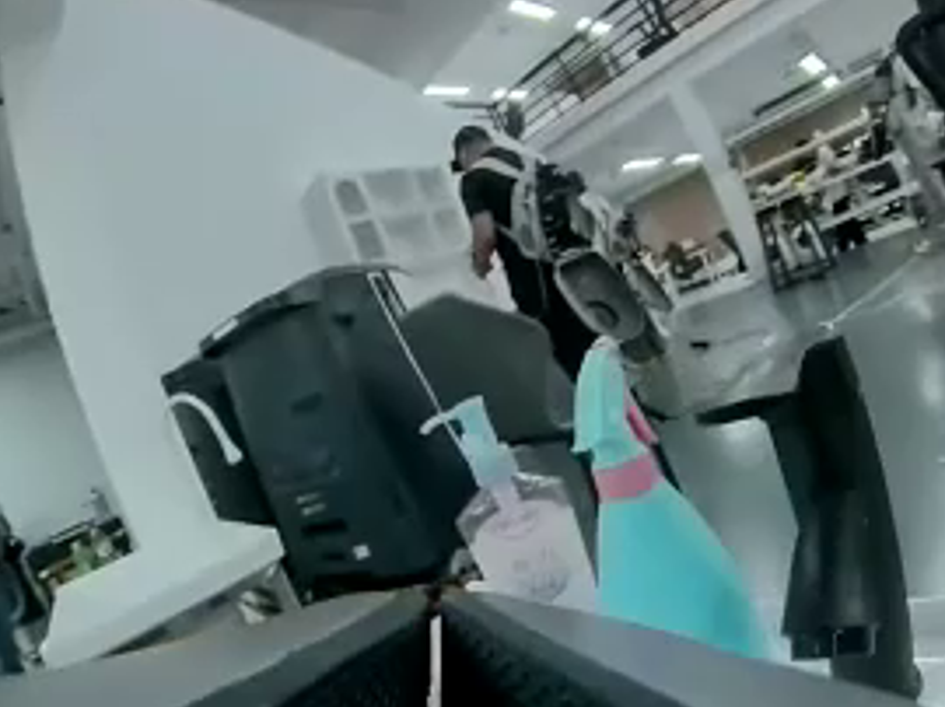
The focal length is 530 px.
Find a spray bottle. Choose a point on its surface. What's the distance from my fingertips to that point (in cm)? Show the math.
Where the fingertips would meet: pixel (409, 589), depth ≈ 10.7 cm
Spray bottle: pixel (523, 533), depth ≈ 31.5 cm
Forward = object depth - fingertip depth = 31.5 - 10.7 = 20.8 cm
Right of the fingertips ≈ 5.7 cm
Down from the fingertips ≈ 6.7 cm
Straight-line distance = √(forward² + right² + down²) = √(20.8² + 5.7² + 6.7²) = 22.6 cm
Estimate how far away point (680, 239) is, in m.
6.718
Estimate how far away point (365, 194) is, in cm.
314.4
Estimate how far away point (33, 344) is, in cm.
374.9
